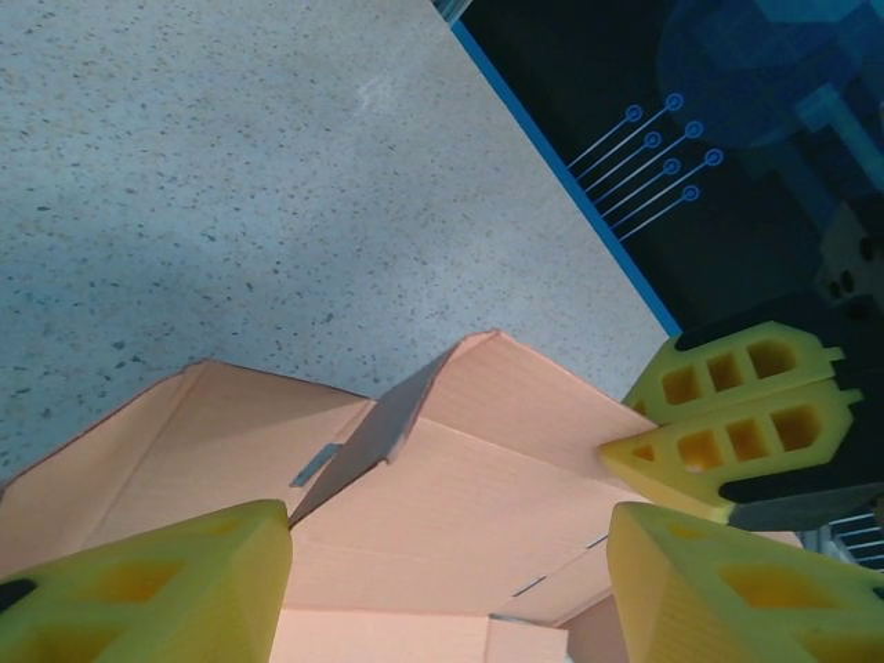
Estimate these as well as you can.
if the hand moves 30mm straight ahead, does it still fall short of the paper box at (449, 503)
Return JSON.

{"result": true}

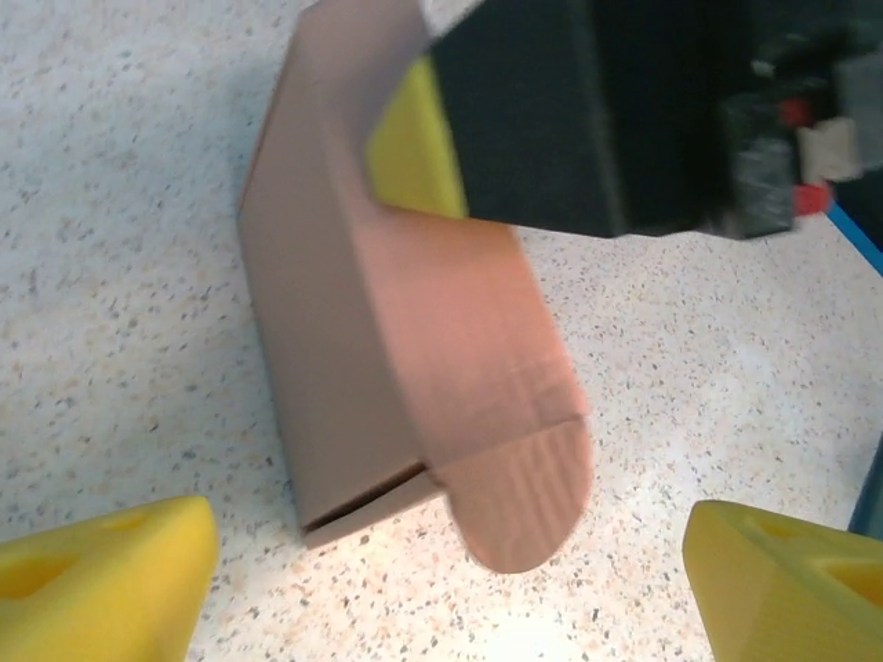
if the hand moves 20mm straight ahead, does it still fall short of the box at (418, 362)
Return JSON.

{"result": true}

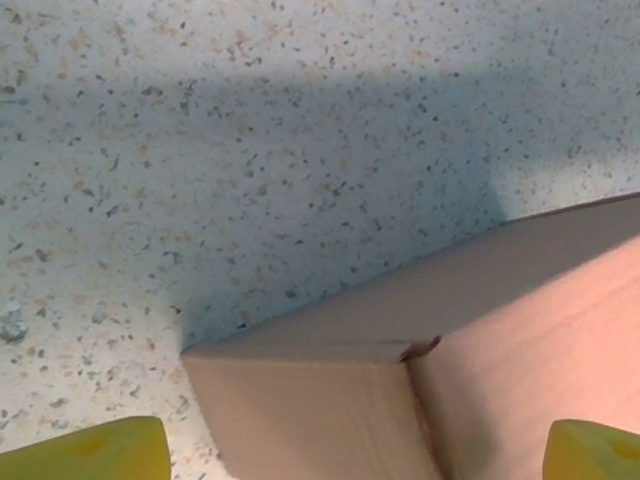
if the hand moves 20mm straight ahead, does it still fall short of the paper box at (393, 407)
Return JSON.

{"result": false}

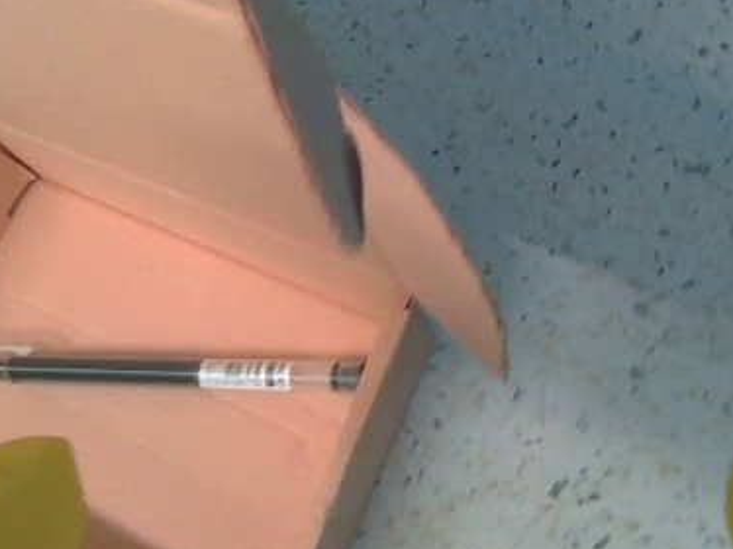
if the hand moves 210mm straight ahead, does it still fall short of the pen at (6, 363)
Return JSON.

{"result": false}

